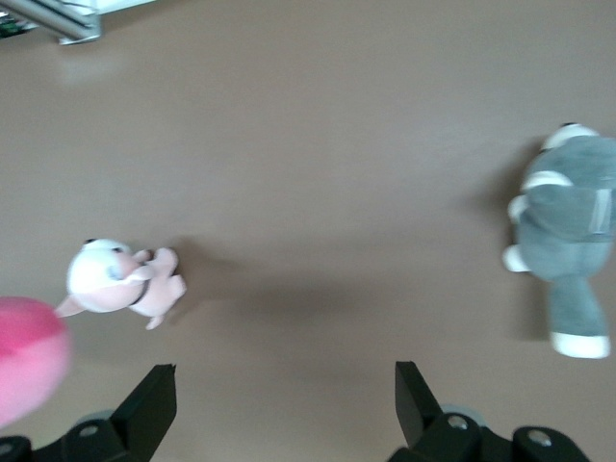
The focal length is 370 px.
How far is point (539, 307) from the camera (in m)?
0.541
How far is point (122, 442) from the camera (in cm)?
10.9
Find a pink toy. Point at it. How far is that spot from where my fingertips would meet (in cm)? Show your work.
Where the fingertips would meet: at (285, 368), depth ≈ 16.4 cm
Pink toy: at (35, 341), depth ≈ 29.5 cm
Ahead = object depth - fingertip depth = 29.5 - 16.4 = 13.1 cm
Right of the fingertips ≈ -20.9 cm
Down from the fingertips ≈ 2.7 cm
Straight-line distance = √(ahead² + right² + down²) = √(13.1² + (-20.9)² + 2.7²) = 24.8 cm
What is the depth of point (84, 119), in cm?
70.8
